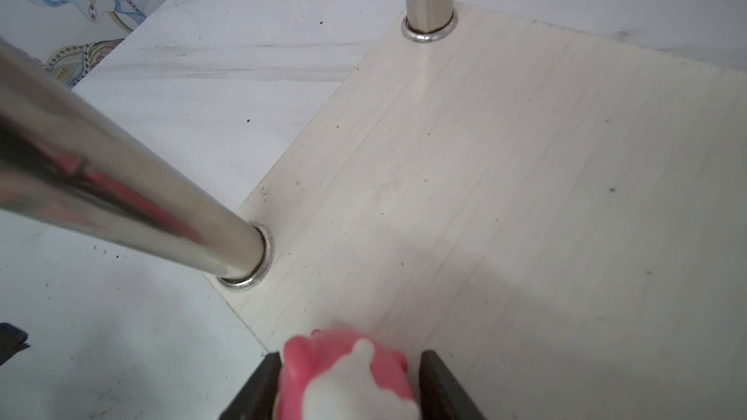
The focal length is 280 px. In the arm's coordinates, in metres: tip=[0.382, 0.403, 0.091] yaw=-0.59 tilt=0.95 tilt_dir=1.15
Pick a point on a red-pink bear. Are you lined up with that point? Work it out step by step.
Red-pink bear: at (340, 386)
Going straight down, the gripper lands at: (346, 366)
Error right in the picture ~ 0.004 m
Error up in the picture ~ -0.003 m
Picture right, in the arm's axes = (cos(yaw), sin(yaw)) = (cos(-0.59), sin(-0.59)) = (0.831, -0.556)
Picture up, in the arm's axes = (-sin(yaw), cos(yaw)) = (0.556, 0.831)
Move = error right * picture right + error up * picture up = 0.004 * (0.831, -0.556) + (-0.003) * (0.556, 0.831) = (0.002, -0.005) m
Goal = tip + move = (0.382, 0.403) + (0.002, -0.005) = (0.384, 0.398) m
Length of the move = sqrt(0.002**2 + (-0.005)**2) = 0.005 m
Lined up (within 0.02 m)? 0.005 < 0.02, so yes
